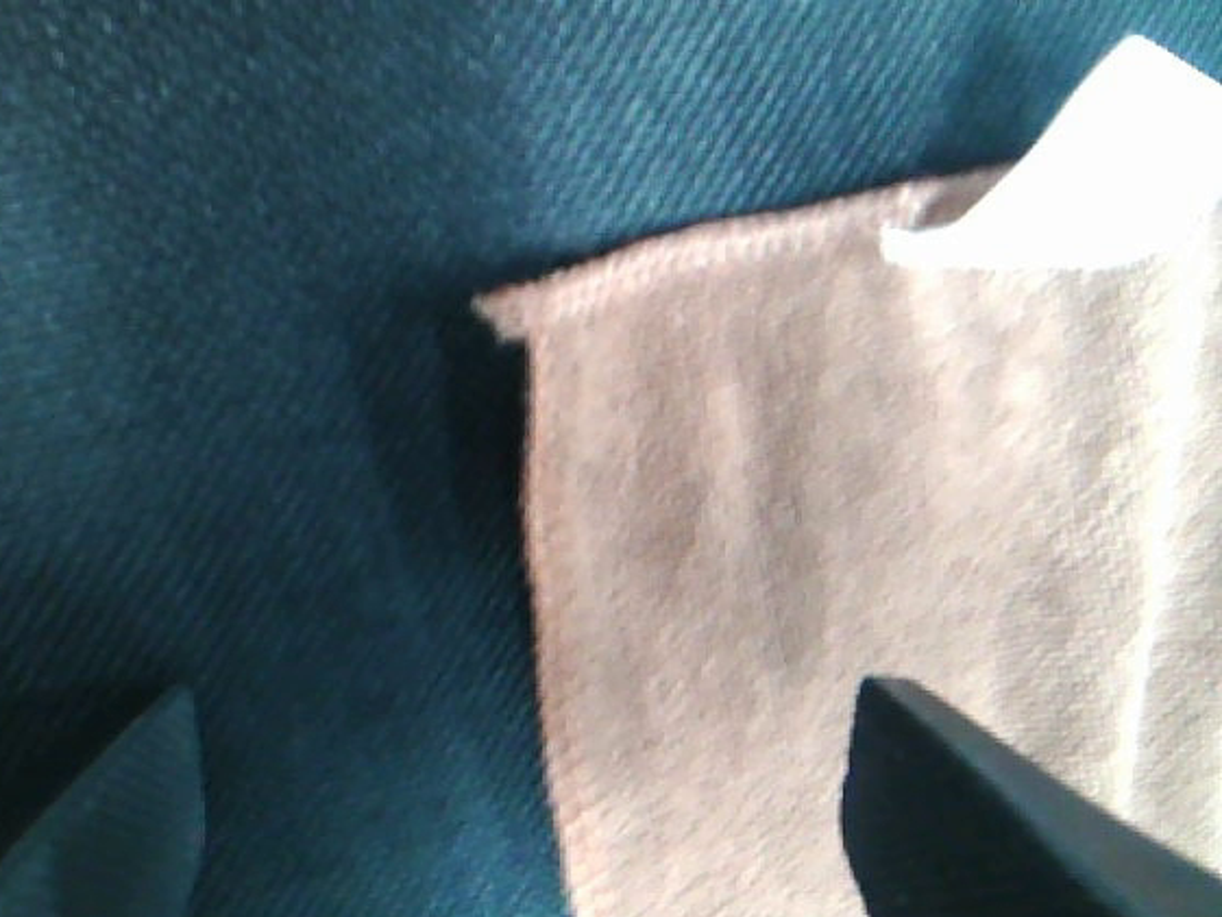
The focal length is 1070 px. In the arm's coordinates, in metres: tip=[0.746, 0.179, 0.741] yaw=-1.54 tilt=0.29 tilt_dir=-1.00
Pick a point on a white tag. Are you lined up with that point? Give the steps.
White tag: pixel (1118, 179)
Spot straight below the gripper: (512, 744)
Offset right in the image ≈ 0.072 m
Offset up in the image ≈ 0.065 m
Image right, in the arm's axes = (cos(yaw), sin(yaw)) = (cos(-1.54), sin(-1.54)) = (0.031, -1.000)
Image up, in the arm's axes = (-sin(yaw), cos(yaw)) = (1.000, 0.031)
Move = offset right * image right + offset up * image up = 0.072 * (0.031, -1.000) + 0.065 * (1.000, 0.031) = (0.067, -0.070) m
Goal = tip + move = (0.746, 0.179) + (0.067, -0.070) = (0.813, 0.109) m
Distance to move = sqrt(0.067^2 + (-0.070)^2) = 0.097 m
Lined up (within 0.02 m)? 0.097 >= 0.02, so no
